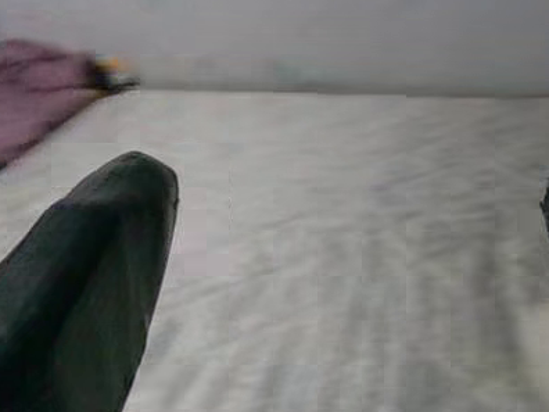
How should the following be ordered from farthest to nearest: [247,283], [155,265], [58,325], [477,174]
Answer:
[477,174], [247,283], [155,265], [58,325]

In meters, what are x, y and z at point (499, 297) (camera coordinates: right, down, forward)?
(0.278, 0.113, 0.685)

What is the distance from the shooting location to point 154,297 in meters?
0.097

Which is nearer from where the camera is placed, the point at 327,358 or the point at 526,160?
the point at 327,358

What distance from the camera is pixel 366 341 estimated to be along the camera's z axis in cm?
65.4

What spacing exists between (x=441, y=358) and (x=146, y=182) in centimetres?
59.4

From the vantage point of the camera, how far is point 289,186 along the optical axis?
968 mm

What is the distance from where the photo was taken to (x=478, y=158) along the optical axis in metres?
0.965

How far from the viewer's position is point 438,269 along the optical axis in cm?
74.0

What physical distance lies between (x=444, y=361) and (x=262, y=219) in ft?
1.224

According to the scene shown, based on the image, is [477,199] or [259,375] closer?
[259,375]

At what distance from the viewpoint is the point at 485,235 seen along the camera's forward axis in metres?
0.788

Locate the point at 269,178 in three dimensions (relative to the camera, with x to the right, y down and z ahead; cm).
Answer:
(-0.7, -5.0, 99.9)

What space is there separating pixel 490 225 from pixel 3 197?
2.791ft

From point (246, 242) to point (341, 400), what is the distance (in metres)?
0.315

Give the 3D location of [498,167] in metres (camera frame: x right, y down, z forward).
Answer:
(0.383, -0.066, 0.934)

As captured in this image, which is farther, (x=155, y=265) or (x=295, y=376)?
(x=295, y=376)

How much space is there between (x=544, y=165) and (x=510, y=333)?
40.1 centimetres

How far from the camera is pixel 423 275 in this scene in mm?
736

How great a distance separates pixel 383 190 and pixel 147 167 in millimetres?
848

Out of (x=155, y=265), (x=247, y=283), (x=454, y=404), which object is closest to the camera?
(x=155, y=265)

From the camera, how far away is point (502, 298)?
682 millimetres

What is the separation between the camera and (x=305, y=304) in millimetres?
720
